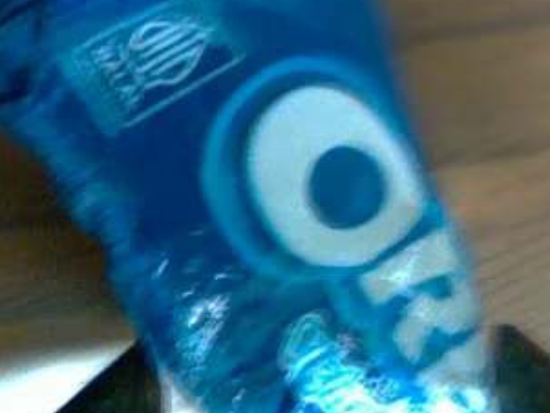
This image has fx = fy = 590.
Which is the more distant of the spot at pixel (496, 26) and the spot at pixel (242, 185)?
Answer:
The spot at pixel (496, 26).
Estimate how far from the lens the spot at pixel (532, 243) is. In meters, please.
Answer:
0.148 m.
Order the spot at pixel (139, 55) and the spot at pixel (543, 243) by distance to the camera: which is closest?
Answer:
The spot at pixel (139, 55).
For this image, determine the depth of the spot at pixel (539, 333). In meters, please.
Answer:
0.159 m.
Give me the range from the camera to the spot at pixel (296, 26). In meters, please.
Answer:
0.071 m.
